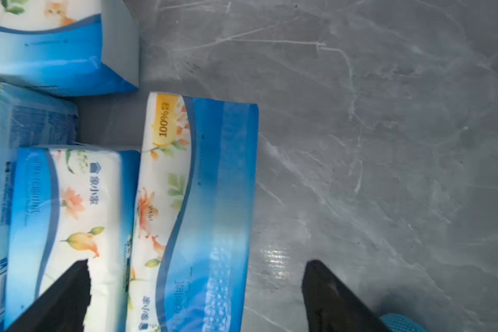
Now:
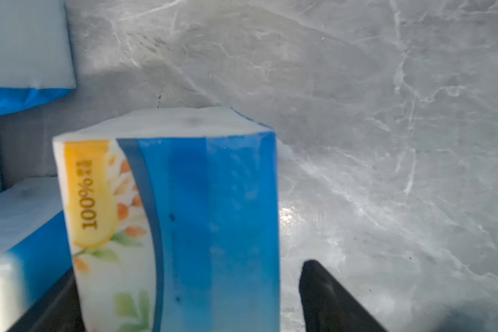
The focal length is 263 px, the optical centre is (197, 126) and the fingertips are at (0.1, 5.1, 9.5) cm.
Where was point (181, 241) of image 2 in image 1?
[205, 151]
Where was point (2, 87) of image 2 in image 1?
[116, 73]
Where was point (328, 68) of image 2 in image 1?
[305, 98]
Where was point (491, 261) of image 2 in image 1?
[418, 254]
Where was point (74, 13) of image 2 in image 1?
[145, 42]
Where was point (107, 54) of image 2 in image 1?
[161, 70]
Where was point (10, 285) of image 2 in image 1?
[116, 166]
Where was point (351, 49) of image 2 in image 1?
[320, 88]
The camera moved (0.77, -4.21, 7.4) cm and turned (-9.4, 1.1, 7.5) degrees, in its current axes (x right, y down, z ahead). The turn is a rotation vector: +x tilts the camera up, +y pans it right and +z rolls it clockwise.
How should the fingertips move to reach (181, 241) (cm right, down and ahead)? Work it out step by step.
Same point in image 1: (205, 151)
Lens distortion: small
With the camera's turn undone = (205, 151) rotated by (9.4, -1.1, -7.5) degrees = (200, 107)
Parallax in y = 107 - 241 = -134 px
Pixels from centre = 107 - 126 = -19 px
Depth = (focal length × move down - pixels from centre × move ahead) / parallax = (263 × (-4.21) - (-19) × 7.4) / (-134) = (-1107.23 - (-140.6)) / (-134) = -966.63 / (-134) = 7.2 cm
Right of the camera ≈ -0.5 cm
Down from the camera ≈ 2.9 cm
Offset = (right, down, depth) - fingertips = (-0.5, 2.9, 7.2) - (0.1, 5.1, 9.5) = (-0.6, -2.2, -2.3) cm
Would the fingertips close on that exact spot? no
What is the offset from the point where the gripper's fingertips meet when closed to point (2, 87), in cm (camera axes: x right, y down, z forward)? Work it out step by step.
Same point in image 1: (116, 73)
Lens distortion: small
With the camera's turn undone = (116, 73) rotated by (9.4, -1.1, -7.5) degrees = (97, 38)
Parallax in x = 97 - 2 = 95 px
Pixels from centre = 97 - 197 = -100 px
Depth = (focal length × move right - pixels from centre × move ahead) / parallax = (263 × 0.77 - (-100) × 7.4) / 95 = (202.51 - (-740)) / 95 = 942.51 / 95 = 9.9 cm
Right of the camera = (x - centre x) × depth / focal length = (2 - 197) × 9.9 / 263 = -7.3 cm
Down from the camera = (y - centre y) × depth / focal length = (87 - 126) × 9.9 / 263 = -1.5 cm
Offset = (right, down, depth) - fingertips = (-7.3, -1.5, 9.9) - (0.1, 5.1, 9.5) = (-7.4, -6.6, 0.4) cm
Would the fingertips close on that exact spot? no
